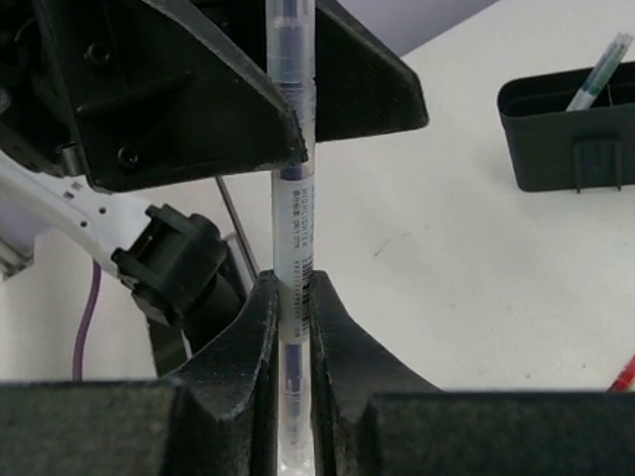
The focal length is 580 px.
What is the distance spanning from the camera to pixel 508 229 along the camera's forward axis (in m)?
0.531

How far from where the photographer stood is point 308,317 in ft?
0.458

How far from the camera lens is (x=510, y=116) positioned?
51.9cm

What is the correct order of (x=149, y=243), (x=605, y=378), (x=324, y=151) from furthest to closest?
(x=324, y=151)
(x=149, y=243)
(x=605, y=378)

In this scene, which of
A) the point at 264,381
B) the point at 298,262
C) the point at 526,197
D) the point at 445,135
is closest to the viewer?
the point at 264,381

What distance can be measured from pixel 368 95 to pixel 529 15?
629mm

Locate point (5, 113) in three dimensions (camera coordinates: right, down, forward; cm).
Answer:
(-14.8, -5.9, 26.4)

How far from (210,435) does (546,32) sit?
0.733 metres

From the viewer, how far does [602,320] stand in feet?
1.483

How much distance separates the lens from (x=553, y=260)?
0.496m

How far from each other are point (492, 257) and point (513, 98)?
0.470 feet

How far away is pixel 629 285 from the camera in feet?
1.510

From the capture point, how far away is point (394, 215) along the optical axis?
590 mm

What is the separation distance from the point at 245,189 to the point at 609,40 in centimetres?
44.6

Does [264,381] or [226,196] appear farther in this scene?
[226,196]

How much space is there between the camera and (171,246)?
0.469 m

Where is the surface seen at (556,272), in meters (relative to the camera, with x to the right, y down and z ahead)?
(0.201, 0.028, 0.489)

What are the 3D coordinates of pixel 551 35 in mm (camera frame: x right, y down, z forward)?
(274, -237, 665)

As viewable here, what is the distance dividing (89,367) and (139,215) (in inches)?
9.17

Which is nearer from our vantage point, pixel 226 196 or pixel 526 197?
pixel 526 197

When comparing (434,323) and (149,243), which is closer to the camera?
(149,243)

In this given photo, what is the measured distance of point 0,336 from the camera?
0.697 metres

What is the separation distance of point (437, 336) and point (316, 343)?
408 millimetres
